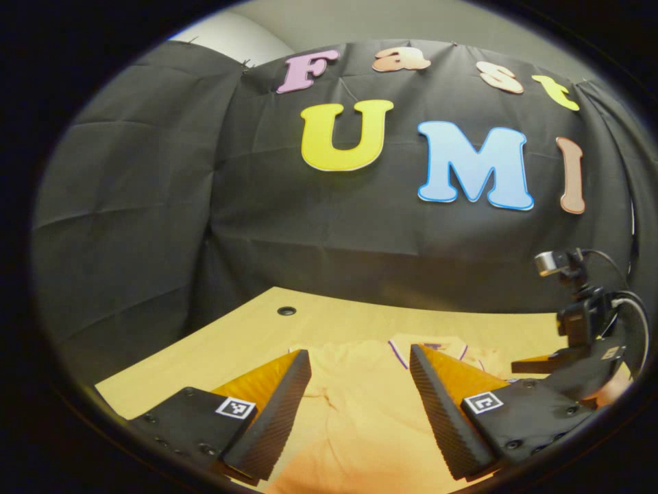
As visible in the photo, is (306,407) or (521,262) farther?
(521,262)

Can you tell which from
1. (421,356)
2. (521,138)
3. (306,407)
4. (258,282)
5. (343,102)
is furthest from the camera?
(258,282)

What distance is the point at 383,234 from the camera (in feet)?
2.154

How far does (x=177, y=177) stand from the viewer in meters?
0.731

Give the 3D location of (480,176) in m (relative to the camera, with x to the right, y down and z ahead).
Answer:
(0.438, -0.244, 0.501)

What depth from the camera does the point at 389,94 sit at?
0.554 m

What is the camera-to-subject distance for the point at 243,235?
844mm

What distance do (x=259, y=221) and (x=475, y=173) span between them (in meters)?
0.765

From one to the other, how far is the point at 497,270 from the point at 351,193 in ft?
1.788

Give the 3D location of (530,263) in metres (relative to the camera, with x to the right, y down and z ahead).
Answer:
(0.647, 0.057, 0.485)

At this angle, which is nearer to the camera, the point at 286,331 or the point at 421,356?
the point at 421,356

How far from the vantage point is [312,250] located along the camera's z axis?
0.749 metres

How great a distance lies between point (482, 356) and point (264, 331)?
0.526 metres

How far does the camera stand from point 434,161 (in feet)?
1.804

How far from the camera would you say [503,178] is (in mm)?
470

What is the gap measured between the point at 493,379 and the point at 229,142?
1.092 m

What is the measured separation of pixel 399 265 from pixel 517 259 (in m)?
0.398

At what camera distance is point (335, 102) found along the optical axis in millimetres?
630

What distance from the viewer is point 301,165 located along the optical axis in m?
0.714

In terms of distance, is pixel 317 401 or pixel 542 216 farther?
pixel 542 216

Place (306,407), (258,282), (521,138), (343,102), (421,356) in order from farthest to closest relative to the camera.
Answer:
(258,282) > (343,102) > (521,138) > (306,407) > (421,356)

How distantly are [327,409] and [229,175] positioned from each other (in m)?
0.951

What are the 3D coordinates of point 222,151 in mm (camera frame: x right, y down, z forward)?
(-495, -483, 821)
